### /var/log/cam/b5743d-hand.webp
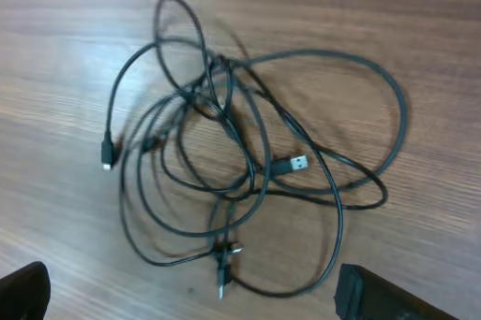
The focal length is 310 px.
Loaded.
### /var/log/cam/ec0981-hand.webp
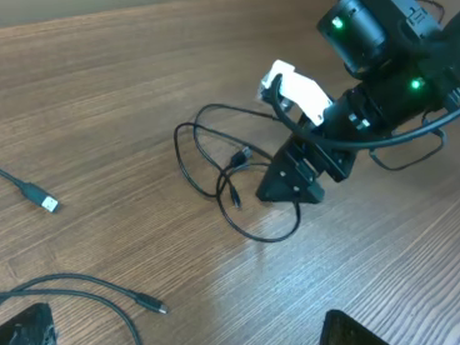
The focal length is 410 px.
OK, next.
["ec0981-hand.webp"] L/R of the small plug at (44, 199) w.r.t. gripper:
left
